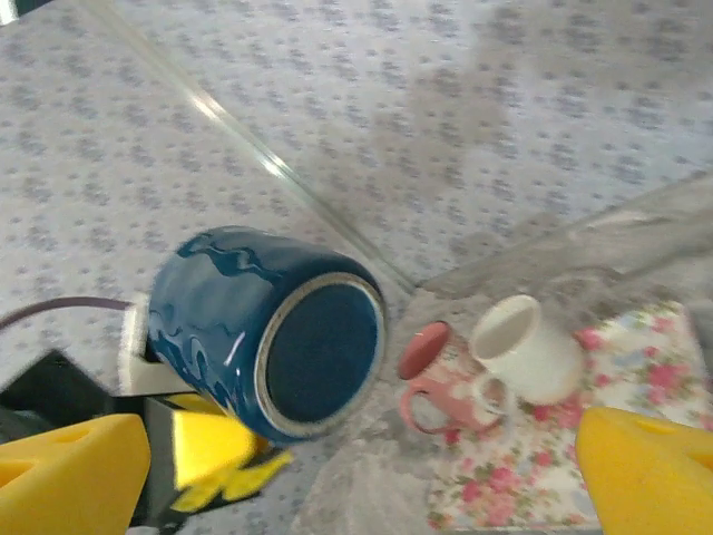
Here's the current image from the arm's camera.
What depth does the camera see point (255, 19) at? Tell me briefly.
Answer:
The depth is 715 millimetres.
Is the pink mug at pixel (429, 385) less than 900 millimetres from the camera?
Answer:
Yes.
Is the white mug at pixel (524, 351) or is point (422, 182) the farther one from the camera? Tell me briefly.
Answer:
Probably point (422, 182).
